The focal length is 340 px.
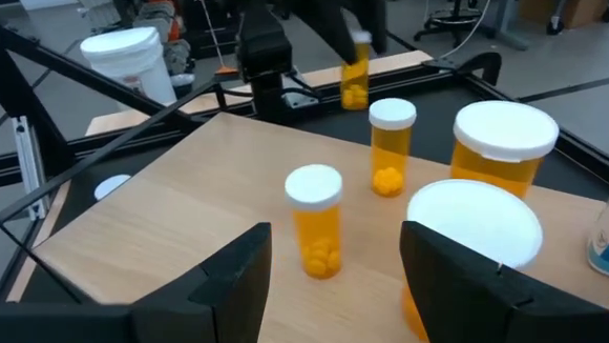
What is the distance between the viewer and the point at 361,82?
295 mm

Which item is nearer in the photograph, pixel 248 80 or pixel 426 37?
pixel 248 80

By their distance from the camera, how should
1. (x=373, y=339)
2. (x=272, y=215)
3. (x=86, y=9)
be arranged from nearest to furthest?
(x=373, y=339)
(x=272, y=215)
(x=86, y=9)

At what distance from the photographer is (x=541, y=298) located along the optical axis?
0.195 ft

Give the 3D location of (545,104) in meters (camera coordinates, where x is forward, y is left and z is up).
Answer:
(2.082, -1.476, 0.408)

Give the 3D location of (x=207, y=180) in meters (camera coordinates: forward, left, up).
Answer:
(0.262, 0.075, -0.007)

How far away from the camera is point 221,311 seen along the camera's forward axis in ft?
0.199

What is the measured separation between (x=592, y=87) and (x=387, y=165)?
8.872ft

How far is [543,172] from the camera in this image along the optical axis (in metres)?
0.440

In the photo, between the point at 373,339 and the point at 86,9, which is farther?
the point at 86,9

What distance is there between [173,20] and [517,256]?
3196mm

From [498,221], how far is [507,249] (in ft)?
0.040

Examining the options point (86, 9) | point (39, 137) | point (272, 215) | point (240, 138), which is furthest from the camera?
point (86, 9)

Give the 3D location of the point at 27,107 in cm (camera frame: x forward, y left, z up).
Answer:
(48.6, 39.9, 9.2)

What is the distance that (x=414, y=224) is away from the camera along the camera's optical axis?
0.102 metres

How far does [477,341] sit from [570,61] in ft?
10.479

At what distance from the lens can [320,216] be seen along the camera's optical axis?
0.155m

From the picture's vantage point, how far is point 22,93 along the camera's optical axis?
1.560 feet

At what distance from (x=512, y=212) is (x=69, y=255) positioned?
0.249 m

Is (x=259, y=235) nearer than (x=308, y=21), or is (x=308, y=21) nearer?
(x=259, y=235)

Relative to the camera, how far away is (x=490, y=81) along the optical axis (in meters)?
0.666

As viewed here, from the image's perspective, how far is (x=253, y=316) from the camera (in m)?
0.082

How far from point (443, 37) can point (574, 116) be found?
4.888ft
